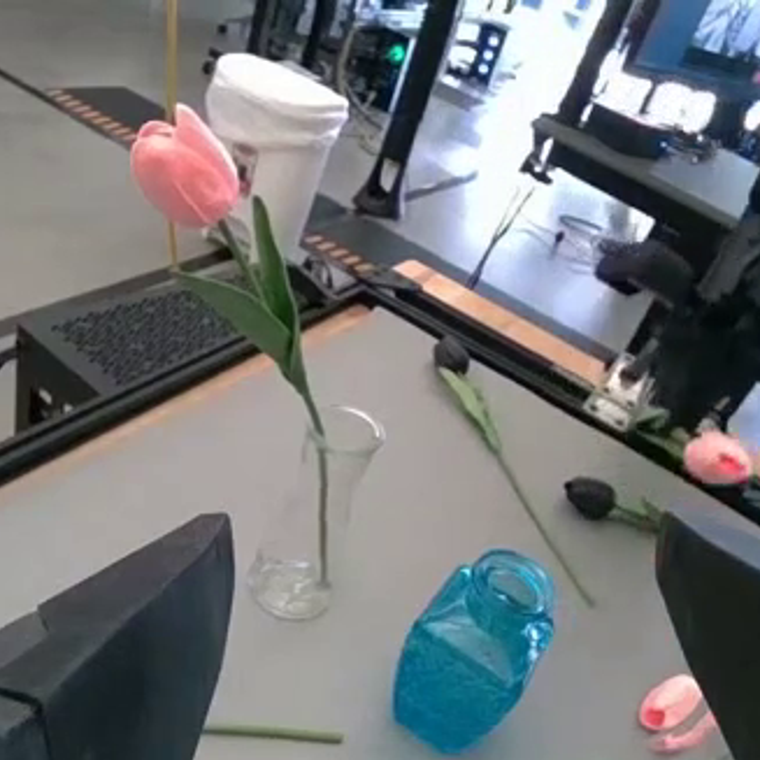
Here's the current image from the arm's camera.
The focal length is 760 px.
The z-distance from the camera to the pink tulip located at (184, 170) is 28.1 cm.
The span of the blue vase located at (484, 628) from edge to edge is 6.6 cm.
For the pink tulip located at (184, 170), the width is 3.6 cm.
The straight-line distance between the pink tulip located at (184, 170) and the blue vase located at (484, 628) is 26.3 cm.
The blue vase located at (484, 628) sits 39.2 cm from the camera.
